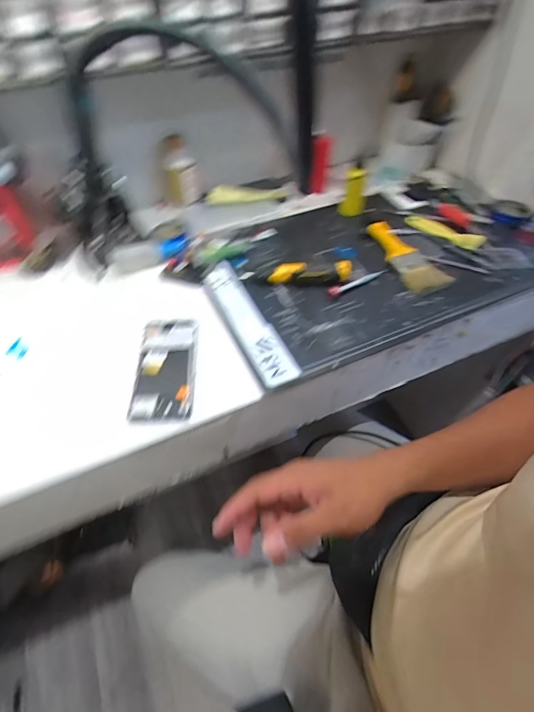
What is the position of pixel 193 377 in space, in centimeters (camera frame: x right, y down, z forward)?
(-8.9, 2.6, 46.4)

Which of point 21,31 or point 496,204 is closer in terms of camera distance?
point 21,31

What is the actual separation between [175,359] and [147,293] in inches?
5.48

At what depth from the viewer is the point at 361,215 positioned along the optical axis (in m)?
0.700

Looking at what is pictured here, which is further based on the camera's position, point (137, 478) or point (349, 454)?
point (349, 454)

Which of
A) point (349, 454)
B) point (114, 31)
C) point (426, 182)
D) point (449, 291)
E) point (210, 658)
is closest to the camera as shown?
point (114, 31)

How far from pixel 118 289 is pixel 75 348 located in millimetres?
116

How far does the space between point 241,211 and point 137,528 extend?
84.8 cm

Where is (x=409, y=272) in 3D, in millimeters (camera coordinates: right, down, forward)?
(213, -124, 573)

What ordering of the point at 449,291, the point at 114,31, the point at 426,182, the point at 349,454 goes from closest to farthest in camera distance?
the point at 114,31
the point at 449,291
the point at 349,454
the point at 426,182

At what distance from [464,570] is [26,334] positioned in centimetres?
56.0

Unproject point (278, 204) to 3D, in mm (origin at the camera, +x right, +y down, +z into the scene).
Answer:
(21, -281, 714)

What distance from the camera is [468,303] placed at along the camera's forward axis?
0.545m

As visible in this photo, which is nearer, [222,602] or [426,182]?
[222,602]

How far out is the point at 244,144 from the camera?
70.5 centimetres

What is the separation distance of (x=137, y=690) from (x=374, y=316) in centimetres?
101.1

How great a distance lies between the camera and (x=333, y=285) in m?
0.565

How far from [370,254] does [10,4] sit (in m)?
0.526

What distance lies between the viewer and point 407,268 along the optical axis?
575 mm

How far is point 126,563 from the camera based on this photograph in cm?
100.6

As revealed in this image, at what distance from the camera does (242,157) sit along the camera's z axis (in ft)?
2.419

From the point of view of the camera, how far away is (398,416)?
1.224 m

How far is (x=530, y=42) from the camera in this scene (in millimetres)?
508
